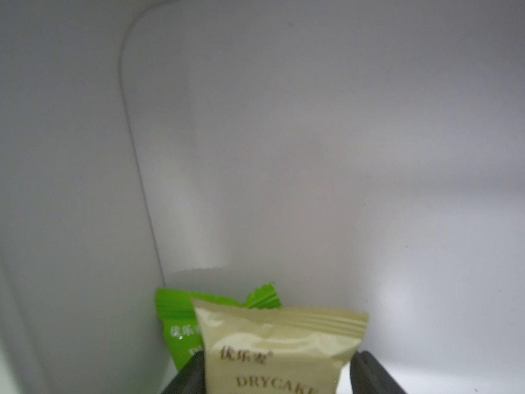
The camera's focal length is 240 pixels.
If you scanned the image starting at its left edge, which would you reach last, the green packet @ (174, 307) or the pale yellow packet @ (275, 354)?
the pale yellow packet
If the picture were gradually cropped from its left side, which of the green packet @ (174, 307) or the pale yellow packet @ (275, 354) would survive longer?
the pale yellow packet
